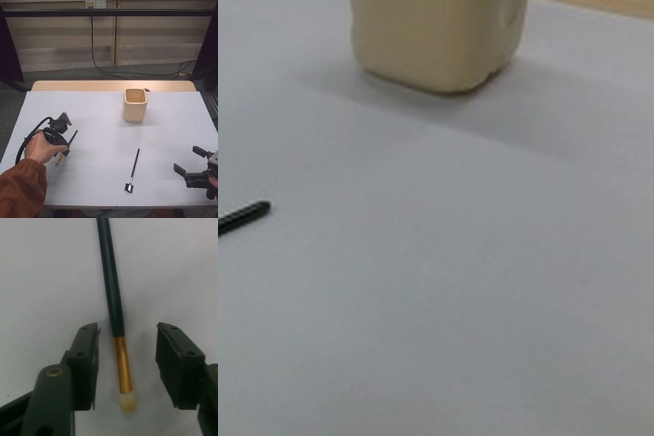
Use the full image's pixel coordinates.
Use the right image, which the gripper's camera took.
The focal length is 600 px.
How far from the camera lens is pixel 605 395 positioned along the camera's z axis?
7.85 inches

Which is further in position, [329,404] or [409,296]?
[409,296]

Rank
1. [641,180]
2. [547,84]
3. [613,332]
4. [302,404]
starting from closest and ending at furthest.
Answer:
[302,404] < [613,332] < [641,180] < [547,84]

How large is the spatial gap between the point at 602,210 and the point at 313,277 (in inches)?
4.94

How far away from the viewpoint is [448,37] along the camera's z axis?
0.31m

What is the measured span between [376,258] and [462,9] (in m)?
0.14

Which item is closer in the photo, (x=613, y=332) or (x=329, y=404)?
(x=329, y=404)

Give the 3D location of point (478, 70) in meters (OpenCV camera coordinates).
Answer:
(0.022, -0.080, 0.328)

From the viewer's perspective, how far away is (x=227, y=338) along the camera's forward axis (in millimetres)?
200

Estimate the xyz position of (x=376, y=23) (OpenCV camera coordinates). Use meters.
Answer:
(-0.032, -0.107, 0.323)

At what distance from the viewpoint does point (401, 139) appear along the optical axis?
30.1 centimetres

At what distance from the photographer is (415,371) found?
0.652 feet

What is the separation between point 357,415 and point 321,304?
4.6 centimetres

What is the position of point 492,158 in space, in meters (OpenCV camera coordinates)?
(0.025, -0.028, 0.294)

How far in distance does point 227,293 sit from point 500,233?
0.366 ft

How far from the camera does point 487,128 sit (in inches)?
12.41

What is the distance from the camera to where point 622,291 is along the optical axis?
235 millimetres

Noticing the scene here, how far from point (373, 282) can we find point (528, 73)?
0.630 feet

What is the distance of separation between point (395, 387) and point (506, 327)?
1.81 inches

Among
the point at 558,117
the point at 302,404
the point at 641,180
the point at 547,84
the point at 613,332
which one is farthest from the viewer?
the point at 547,84

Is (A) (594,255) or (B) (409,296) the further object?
(A) (594,255)

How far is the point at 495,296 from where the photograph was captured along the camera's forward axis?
22.6cm

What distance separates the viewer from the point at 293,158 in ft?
0.93
